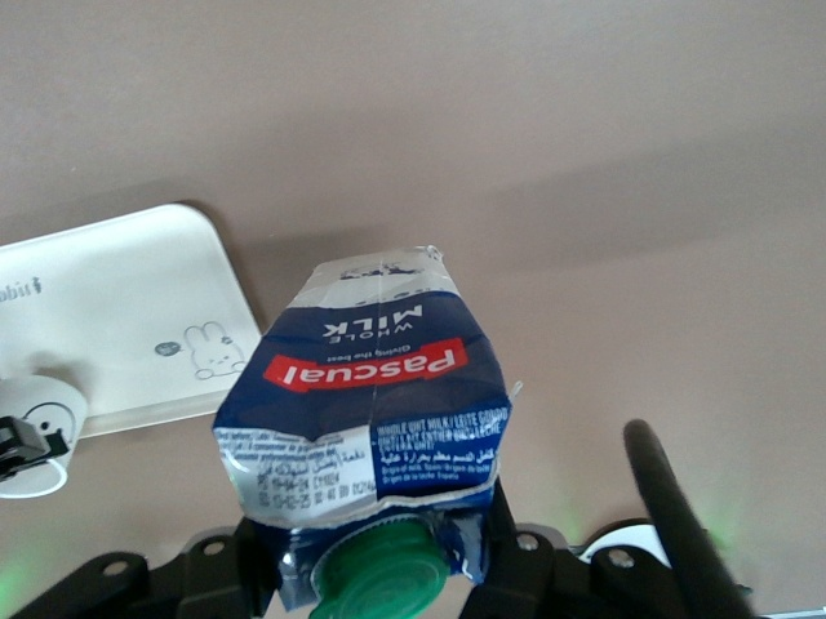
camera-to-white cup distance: 47.7 cm.
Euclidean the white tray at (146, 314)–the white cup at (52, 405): 12.6 cm.
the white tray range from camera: 48.2 cm.
